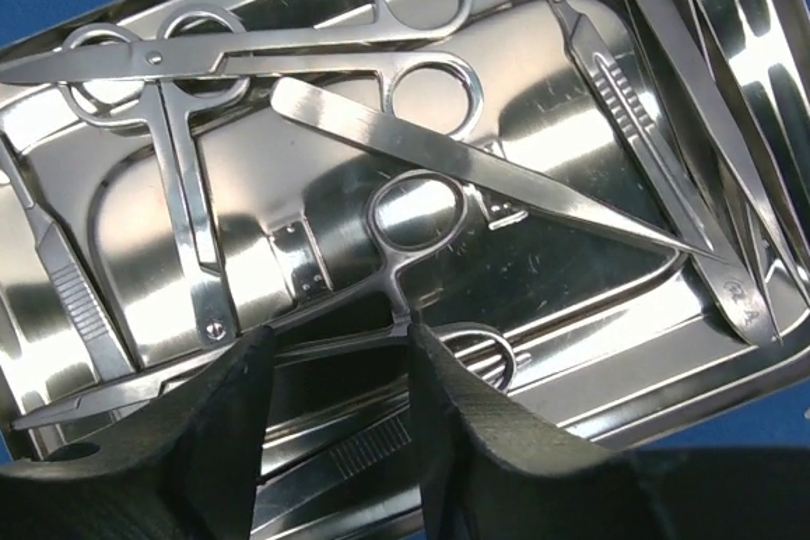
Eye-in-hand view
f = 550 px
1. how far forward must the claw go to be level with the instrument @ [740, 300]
0.007 metres
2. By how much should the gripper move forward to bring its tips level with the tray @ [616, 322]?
0.005 metres
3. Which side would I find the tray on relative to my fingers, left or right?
right
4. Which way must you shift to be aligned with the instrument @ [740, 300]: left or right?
right
